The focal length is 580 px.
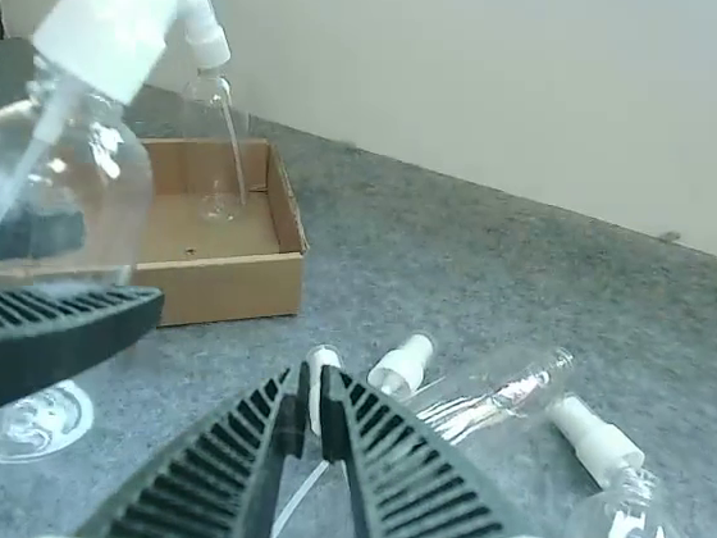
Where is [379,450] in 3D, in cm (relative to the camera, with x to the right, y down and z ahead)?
(0.4, 3.1, 9.8)

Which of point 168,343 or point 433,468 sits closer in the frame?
point 433,468

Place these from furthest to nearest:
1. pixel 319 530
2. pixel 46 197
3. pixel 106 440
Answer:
1. pixel 106 440
2. pixel 319 530
3. pixel 46 197

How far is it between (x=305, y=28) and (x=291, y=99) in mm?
66

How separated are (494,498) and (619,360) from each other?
26.7cm

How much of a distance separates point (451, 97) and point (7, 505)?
391 millimetres

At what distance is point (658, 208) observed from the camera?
42.7 cm

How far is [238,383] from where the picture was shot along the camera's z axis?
0.932 ft

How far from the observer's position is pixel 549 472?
0.258 m

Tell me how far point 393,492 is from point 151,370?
0.226 metres

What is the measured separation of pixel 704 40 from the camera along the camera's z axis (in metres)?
0.363

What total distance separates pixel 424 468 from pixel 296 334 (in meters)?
0.228

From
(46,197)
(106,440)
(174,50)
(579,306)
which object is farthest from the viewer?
(174,50)

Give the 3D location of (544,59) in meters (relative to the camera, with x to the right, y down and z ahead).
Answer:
(0.133, -0.150, 0.415)

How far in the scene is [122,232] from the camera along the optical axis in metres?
0.149

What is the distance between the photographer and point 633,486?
0.750 feet

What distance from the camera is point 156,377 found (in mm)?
284

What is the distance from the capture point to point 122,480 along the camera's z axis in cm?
23.7

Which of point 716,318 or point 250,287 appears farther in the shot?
point 716,318

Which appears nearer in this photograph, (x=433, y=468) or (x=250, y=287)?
(x=433, y=468)

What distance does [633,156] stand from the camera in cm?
41.9

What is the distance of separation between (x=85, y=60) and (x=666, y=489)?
10.82 inches

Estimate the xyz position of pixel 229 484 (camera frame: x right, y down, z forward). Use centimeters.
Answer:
(-2.0, 3.4, 9.1)
